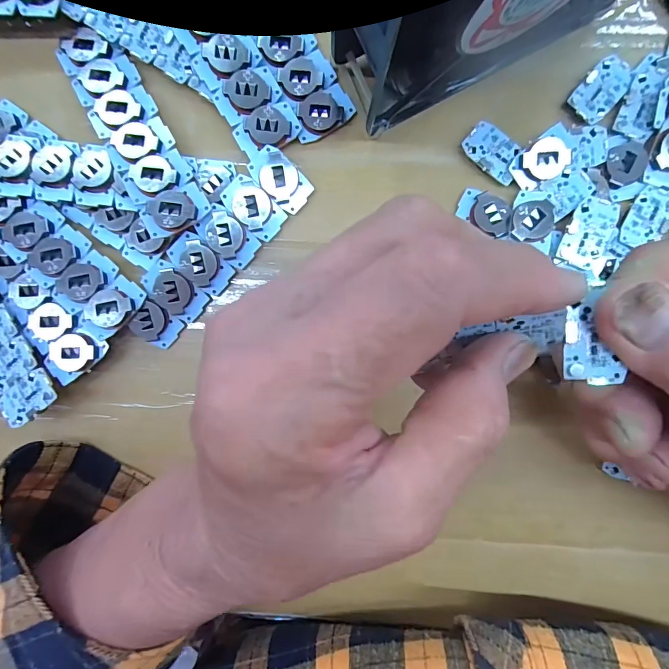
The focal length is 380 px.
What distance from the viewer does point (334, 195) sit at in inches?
7.17

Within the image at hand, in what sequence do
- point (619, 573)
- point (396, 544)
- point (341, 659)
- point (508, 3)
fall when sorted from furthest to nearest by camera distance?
1. point (619, 573)
2. point (341, 659)
3. point (508, 3)
4. point (396, 544)

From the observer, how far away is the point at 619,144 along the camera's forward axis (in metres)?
0.174

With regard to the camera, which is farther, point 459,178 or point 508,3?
point 459,178

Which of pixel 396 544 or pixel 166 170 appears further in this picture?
pixel 166 170

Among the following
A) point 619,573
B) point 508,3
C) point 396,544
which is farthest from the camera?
point 619,573

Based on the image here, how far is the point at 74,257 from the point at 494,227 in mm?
194

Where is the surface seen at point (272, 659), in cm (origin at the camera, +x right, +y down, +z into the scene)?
(-2.8, 14.8, 17.2)

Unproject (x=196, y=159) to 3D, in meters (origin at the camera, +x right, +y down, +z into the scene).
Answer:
(-0.066, -0.083, 0.181)

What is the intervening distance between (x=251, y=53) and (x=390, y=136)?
7.4 centimetres

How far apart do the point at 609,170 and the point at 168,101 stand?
0.683ft

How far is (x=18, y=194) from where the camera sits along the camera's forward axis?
0.176 meters

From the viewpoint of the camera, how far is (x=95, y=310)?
17.2cm

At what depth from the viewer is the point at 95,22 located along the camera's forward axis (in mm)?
175

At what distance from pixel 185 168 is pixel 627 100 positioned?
203mm

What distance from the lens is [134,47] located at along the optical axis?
0.577 ft

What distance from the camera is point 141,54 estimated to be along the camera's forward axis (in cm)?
17.6

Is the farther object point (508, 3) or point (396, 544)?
point (508, 3)

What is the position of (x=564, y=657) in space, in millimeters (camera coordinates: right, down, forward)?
(91, 128, 150)

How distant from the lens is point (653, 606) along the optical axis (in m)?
0.184

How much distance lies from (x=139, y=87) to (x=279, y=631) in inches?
10.50

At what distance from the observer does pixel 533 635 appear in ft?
0.510

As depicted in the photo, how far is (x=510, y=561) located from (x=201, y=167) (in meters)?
0.244
